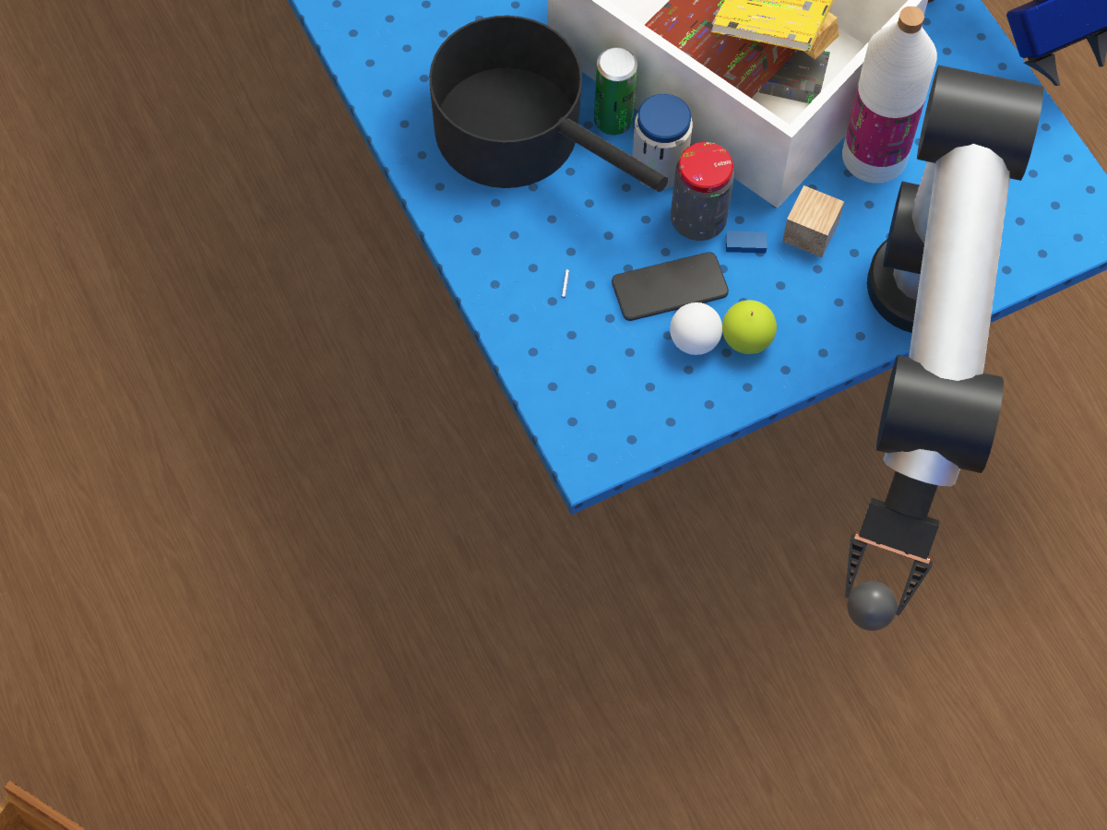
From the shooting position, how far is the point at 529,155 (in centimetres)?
286.2

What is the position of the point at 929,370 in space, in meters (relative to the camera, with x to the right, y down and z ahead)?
(0.413, -0.049, 2.416)

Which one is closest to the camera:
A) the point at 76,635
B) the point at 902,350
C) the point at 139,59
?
the point at 902,350

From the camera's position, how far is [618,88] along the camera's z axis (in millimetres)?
2866

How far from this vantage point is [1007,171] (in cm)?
244.7

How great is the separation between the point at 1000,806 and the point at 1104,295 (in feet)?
2.931

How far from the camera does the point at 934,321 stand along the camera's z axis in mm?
2421

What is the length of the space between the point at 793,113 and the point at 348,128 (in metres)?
1.002

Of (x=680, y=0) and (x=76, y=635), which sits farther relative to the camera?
(x=76, y=635)

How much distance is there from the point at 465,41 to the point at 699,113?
32.9 centimetres

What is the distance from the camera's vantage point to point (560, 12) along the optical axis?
9.631 ft

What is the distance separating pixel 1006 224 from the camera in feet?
9.560

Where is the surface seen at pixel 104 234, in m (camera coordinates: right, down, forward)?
(-0.739, -0.297, 3.622)

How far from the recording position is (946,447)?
2405 millimetres

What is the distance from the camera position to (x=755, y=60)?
2.904 meters

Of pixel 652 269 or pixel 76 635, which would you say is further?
pixel 76 635

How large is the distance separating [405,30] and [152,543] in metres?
0.904
